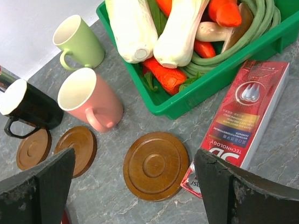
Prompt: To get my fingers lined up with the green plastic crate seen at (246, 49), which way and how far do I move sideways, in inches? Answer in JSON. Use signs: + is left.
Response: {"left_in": -5.7}

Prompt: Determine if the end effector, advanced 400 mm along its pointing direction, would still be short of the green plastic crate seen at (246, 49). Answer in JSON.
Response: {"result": false}

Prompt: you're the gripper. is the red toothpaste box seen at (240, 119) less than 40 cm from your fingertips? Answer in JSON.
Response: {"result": true}

